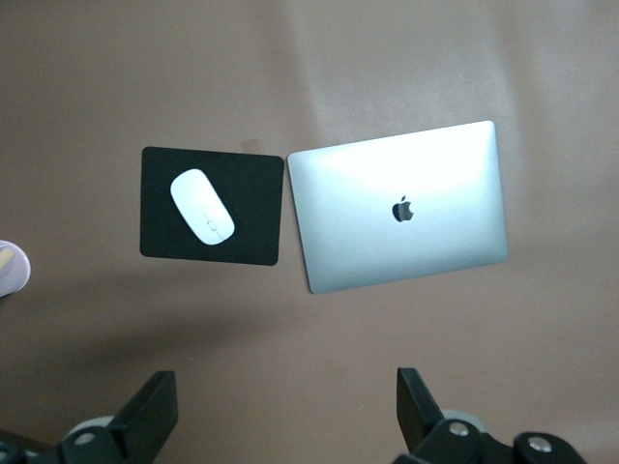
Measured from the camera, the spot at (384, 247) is fifty-six centimetres away.
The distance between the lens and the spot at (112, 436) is eleven centimetres.
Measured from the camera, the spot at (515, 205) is fifty-six centimetres away.
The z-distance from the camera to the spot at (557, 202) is fifty-six centimetres.
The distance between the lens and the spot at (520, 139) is fifty-five centimetres.
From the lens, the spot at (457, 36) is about fifty-two centimetres away.
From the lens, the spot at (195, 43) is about fifty-two centimetres away.
